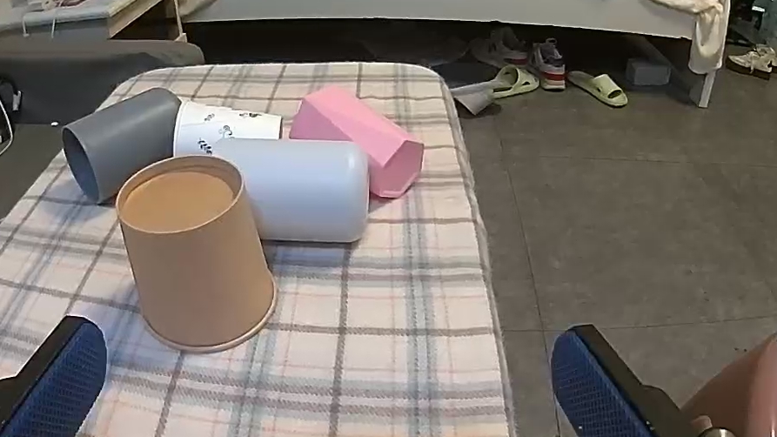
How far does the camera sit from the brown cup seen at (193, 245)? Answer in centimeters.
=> 26.4 centimeters or so.
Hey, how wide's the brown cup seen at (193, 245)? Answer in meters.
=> Close to 0.072 meters.
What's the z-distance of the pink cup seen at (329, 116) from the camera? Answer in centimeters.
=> Roughly 41.6 centimeters.
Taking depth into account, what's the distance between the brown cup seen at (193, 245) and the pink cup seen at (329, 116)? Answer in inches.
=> Around 7.3 inches, point to point.
